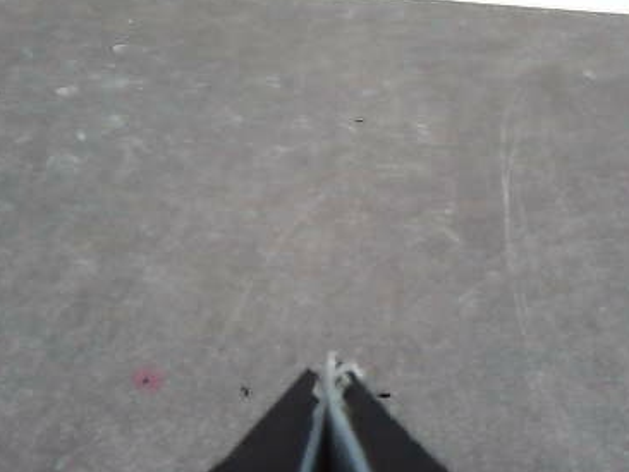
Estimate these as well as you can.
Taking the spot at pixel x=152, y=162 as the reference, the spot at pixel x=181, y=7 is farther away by 22.4 centimetres.
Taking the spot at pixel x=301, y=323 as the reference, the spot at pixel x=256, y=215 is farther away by 6.6 centimetres.
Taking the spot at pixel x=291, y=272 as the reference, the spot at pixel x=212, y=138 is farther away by 10.5 centimetres.
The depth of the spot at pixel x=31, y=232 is 36.3 centimetres.
